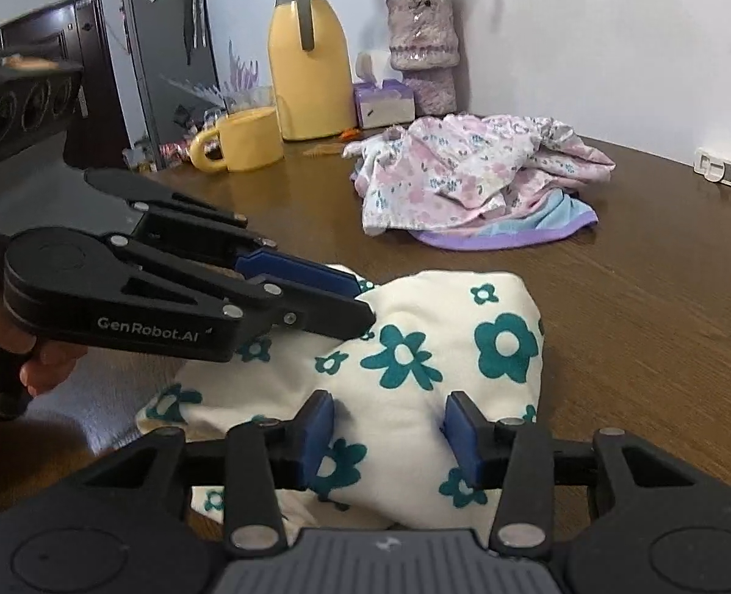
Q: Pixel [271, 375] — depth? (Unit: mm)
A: 164 millimetres.
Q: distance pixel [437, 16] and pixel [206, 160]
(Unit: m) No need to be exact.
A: 0.49 metres.
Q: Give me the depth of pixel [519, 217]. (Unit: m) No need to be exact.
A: 0.35 metres.
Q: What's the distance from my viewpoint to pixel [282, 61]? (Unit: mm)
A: 693 millimetres.
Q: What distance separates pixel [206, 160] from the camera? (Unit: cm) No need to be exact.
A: 64 centimetres.
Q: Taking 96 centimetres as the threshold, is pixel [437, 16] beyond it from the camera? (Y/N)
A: N.
